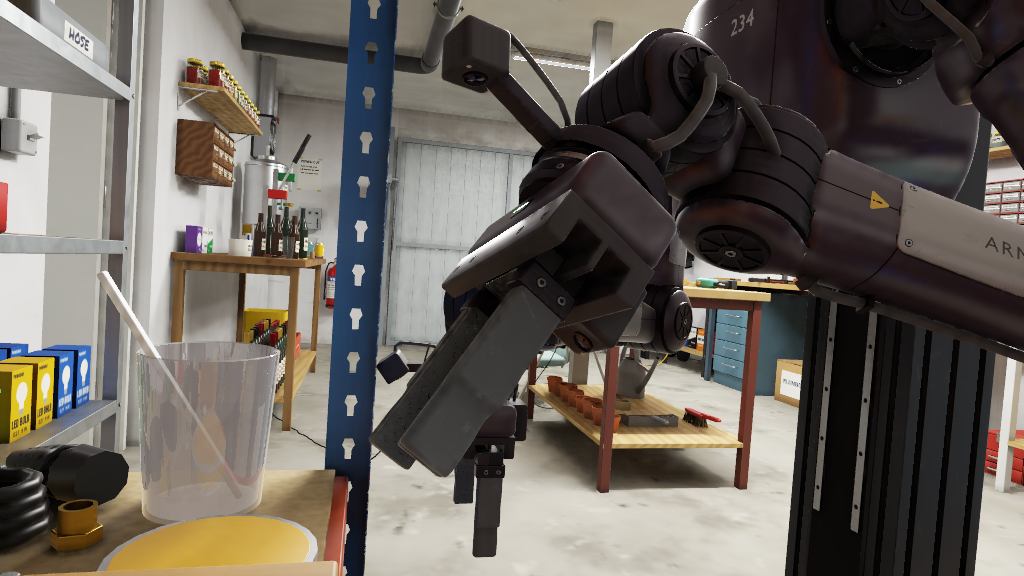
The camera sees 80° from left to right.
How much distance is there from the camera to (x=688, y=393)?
467.4 cm

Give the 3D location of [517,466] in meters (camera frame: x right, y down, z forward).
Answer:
(0.024, 0.788, 2.706)

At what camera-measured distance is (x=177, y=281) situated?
2851 mm

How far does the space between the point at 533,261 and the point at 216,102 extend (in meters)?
3.34

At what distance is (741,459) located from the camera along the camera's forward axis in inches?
102.06

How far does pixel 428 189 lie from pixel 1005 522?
16.406 feet

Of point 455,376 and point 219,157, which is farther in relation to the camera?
point 219,157

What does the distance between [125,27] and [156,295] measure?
1.63 metres

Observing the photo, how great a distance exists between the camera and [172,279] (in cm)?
289.8

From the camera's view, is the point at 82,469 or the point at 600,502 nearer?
the point at 82,469

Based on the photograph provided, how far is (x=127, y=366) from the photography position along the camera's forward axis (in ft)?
8.40

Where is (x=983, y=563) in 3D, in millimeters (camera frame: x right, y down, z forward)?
(1570, 917, 2040)

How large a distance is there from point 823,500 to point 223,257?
2.79 m

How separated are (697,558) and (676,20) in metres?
2.89

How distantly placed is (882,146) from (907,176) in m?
0.04

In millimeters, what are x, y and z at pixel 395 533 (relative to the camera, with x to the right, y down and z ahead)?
(-374, 788, 1968)

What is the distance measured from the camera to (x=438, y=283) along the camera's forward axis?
6185 millimetres

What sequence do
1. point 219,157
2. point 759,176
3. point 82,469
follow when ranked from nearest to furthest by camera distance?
point 759,176 → point 82,469 → point 219,157

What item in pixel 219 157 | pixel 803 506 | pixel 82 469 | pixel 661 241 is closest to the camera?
pixel 661 241

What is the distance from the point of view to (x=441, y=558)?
182.4 centimetres

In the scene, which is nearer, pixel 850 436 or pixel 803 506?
pixel 850 436

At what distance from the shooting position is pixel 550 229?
219 mm

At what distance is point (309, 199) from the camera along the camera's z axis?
586.7cm
